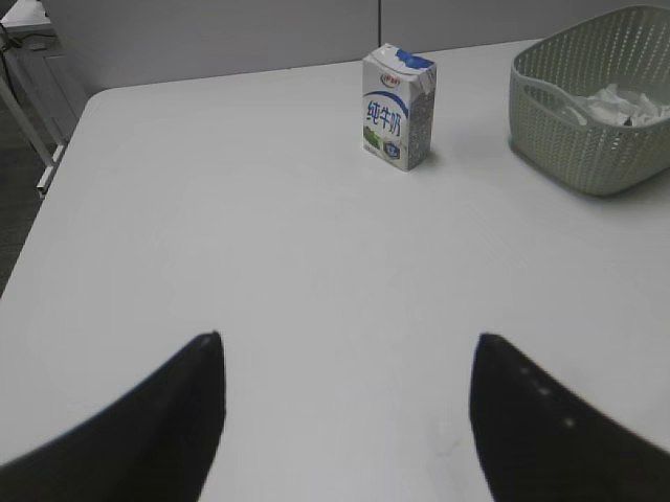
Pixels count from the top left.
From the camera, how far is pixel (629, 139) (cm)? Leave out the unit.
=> 40.5
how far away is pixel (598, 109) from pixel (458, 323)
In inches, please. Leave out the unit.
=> 13.1
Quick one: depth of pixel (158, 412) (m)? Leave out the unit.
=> 0.084
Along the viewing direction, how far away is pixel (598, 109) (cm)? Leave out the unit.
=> 56.4
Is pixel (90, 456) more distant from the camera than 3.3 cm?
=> Yes
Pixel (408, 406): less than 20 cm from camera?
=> No
